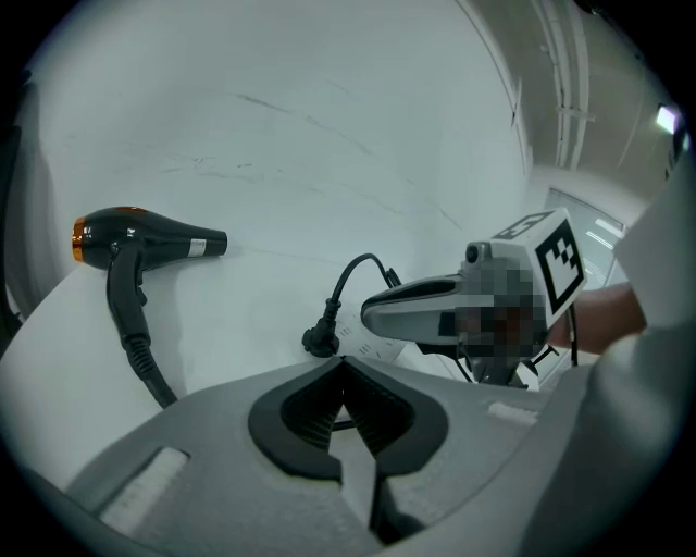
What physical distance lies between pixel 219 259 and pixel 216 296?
0.111 m

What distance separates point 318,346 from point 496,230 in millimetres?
1696

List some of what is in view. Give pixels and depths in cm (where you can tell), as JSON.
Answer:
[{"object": "black plug", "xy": [320, 342], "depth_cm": 13.3}, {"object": "black hair dryer", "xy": [140, 236]}]

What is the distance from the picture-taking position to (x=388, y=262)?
59.1 centimetres

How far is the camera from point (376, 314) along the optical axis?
12.4cm

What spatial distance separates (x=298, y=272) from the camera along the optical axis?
0.328 m

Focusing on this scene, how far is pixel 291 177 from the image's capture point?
310 millimetres

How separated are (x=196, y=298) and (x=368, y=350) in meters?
0.216

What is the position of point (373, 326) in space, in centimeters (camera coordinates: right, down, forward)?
(2.2, 4.0, 12.7)

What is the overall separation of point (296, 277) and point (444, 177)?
25.22 inches

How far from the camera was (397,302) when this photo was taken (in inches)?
5.03

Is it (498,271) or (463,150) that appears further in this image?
(463,150)

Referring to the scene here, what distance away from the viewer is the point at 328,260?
46.1cm

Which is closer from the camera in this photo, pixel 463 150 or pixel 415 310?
pixel 415 310

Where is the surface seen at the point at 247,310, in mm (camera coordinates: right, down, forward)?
(-124, 42, 186)

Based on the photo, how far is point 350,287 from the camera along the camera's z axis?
356mm

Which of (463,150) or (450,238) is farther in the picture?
(450,238)

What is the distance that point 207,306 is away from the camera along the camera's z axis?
0.528 feet
